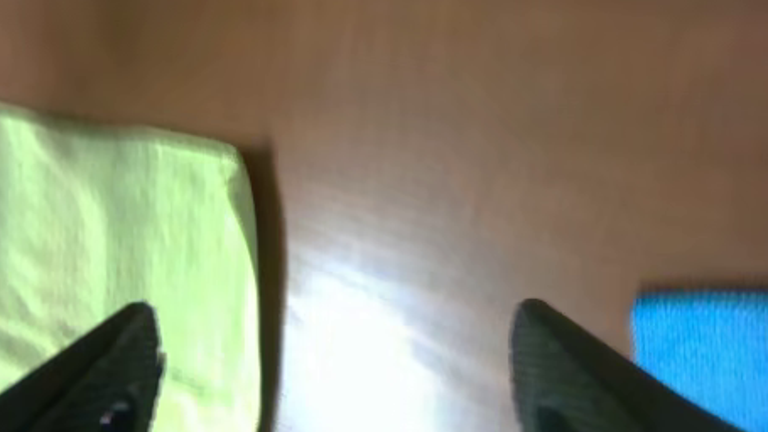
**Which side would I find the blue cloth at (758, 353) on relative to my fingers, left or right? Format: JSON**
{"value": "right"}

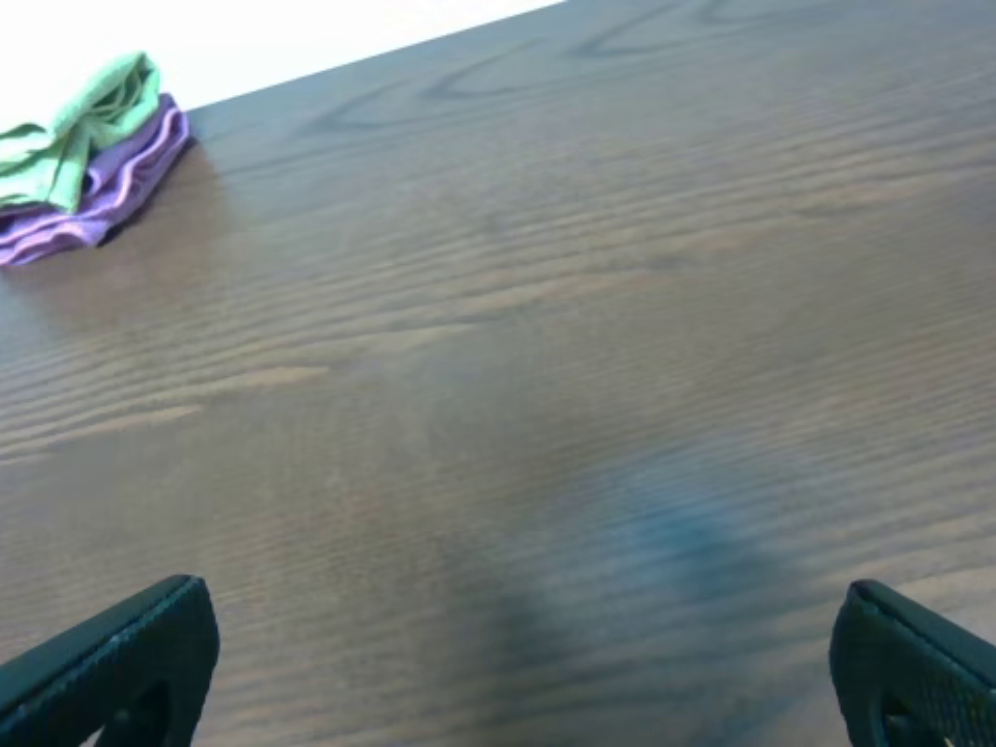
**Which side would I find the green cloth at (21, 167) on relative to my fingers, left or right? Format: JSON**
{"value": "left"}

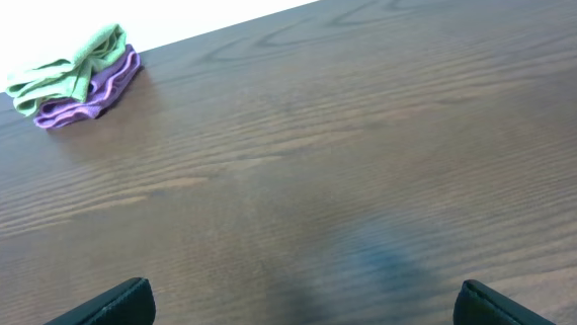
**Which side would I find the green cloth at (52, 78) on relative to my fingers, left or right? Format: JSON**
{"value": "left"}

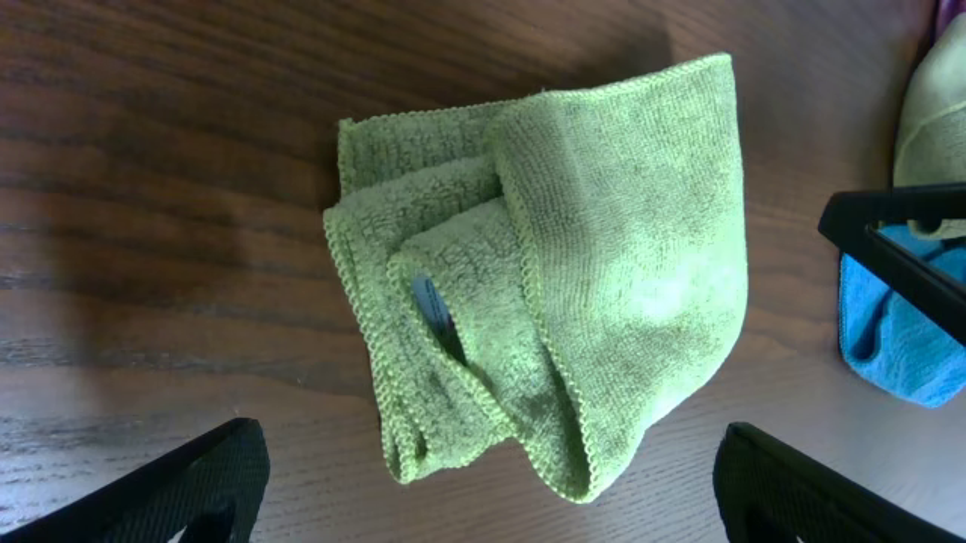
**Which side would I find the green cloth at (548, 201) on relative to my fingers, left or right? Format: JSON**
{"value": "right"}

